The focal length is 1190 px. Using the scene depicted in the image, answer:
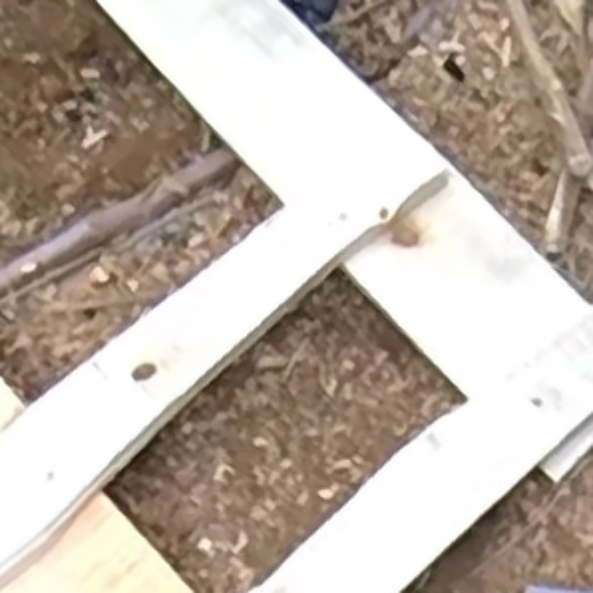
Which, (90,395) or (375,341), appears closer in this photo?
(90,395)

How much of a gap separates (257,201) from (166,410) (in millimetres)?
154

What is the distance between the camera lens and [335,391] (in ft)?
2.24

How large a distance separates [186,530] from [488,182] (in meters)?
0.28

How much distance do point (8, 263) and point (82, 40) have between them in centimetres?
14.8

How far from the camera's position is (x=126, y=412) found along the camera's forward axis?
2.059 ft

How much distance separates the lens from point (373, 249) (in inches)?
26.28

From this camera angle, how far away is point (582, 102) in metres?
0.72

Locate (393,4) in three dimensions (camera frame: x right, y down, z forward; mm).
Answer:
(63, -188, 774)

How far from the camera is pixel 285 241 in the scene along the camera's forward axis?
0.66m

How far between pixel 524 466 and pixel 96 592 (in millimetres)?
229

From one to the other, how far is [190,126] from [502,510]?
300 mm

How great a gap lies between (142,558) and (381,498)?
128 mm

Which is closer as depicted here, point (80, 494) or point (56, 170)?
point (80, 494)

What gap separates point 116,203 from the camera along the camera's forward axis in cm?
72.4

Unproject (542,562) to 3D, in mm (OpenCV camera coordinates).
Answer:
(129, 140, 613)

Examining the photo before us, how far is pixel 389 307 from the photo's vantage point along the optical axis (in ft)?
2.18

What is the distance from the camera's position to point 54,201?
72.2 cm

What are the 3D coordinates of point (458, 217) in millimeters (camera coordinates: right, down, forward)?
(92, -45, 673)

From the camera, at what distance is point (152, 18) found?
0.74 metres
